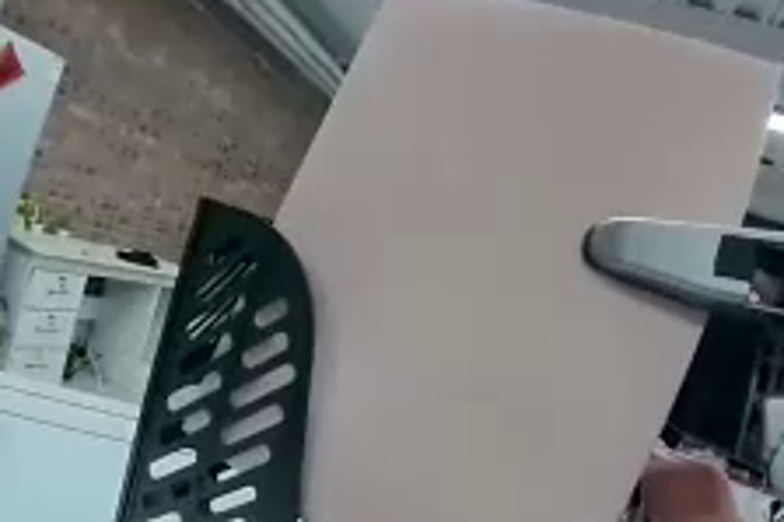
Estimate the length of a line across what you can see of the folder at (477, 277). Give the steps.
Real size: about 23.3 cm
Edge pixels: (281, 228), (698, 333)
Apparent size = sqrt((698 - 281)^2 + (333 - 228)^2) = 430 px
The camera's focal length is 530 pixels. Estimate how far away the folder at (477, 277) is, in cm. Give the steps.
Depth = focal length * real size / apparent size = 530 * 23.3 / 430 = 28.7 cm
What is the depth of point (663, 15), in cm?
232.0
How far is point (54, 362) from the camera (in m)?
2.46
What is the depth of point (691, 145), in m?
0.24
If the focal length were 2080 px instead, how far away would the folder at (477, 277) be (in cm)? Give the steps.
Depth = focal length * real size / apparent size = 2080 * 23.3 / 430 = 112.7 cm
